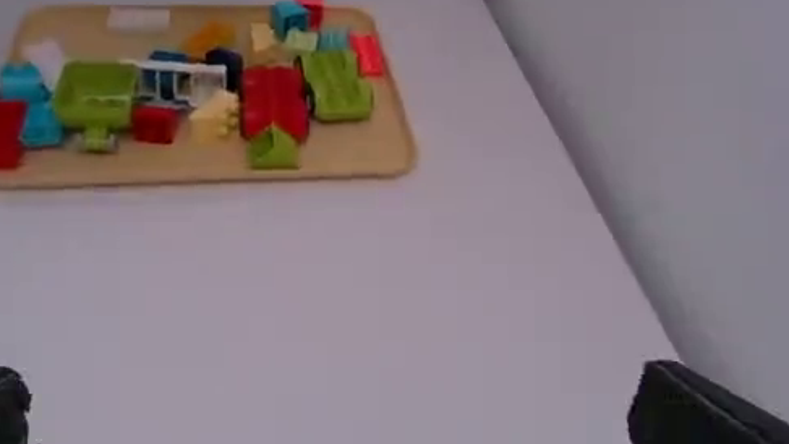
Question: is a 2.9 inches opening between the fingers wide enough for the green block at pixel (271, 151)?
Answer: yes

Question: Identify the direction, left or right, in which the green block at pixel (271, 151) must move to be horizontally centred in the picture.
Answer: right

